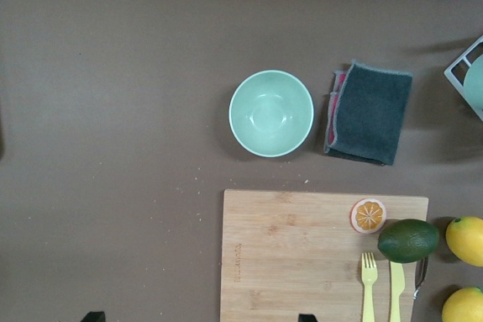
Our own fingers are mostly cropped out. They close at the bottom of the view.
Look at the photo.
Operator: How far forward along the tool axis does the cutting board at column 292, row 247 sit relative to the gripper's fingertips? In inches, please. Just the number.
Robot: 14.4
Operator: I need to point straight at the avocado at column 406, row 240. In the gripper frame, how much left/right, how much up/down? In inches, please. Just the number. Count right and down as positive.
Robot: 10.8, 1.1
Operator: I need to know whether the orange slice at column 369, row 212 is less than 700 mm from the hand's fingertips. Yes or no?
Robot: Yes.
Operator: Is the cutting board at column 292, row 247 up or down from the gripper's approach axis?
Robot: down
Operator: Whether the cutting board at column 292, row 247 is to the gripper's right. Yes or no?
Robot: Yes.
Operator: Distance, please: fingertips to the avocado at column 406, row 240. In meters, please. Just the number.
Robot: 0.409
